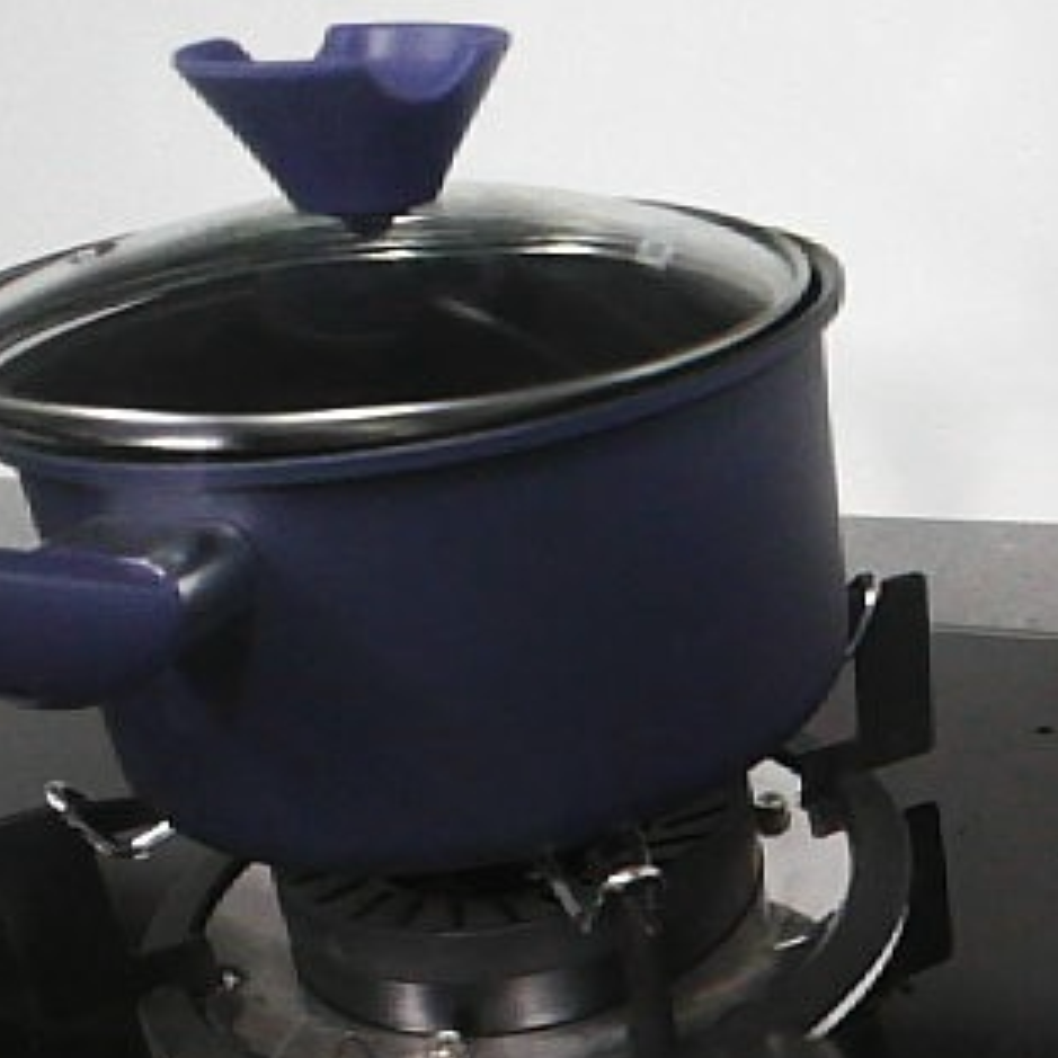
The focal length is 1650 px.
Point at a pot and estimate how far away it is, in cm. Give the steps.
Position in the image: (434, 491)
Edge pixels: (256, 62), (256, 856)
Size in the image = 856 − 62 = 794 px
Physical size ≈ 13.9 cm
Distance = focal length × physical size ÷ size in the image = 1650 × 13.9 ÷ 794 = 28.9 cm
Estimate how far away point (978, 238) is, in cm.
56.4
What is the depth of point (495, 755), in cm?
28.8
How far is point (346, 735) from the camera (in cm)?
28.5
